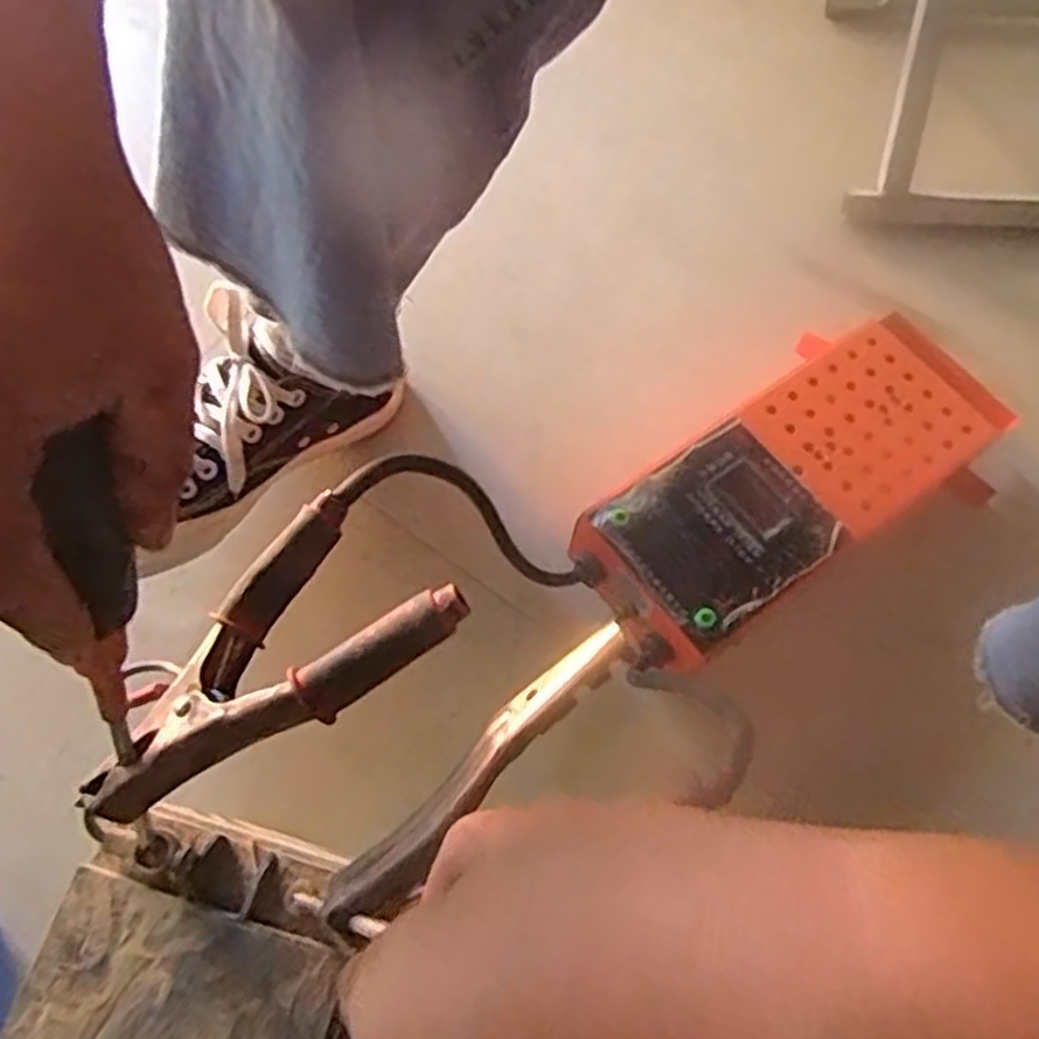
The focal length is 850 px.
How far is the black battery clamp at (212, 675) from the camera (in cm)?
29.3
